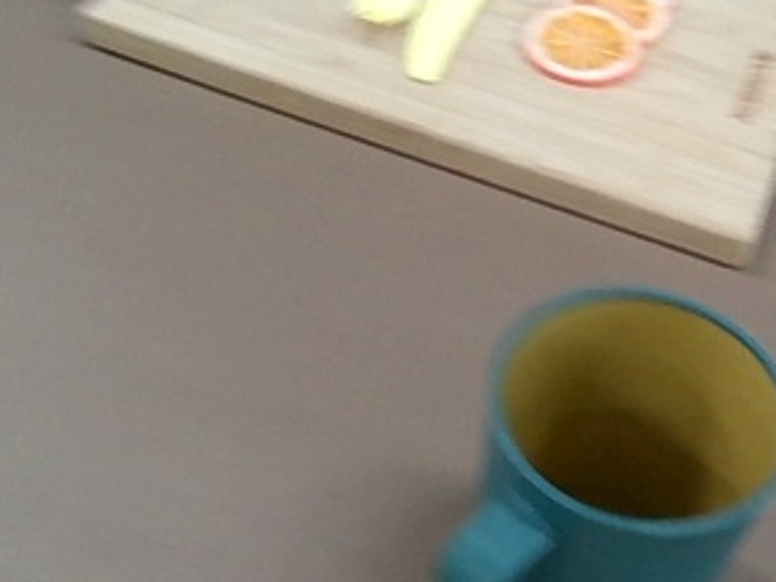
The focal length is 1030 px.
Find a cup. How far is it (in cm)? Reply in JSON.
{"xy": [641, 423], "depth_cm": 31.9}
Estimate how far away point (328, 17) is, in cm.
50.0
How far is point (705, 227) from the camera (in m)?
0.445
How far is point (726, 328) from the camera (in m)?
0.282
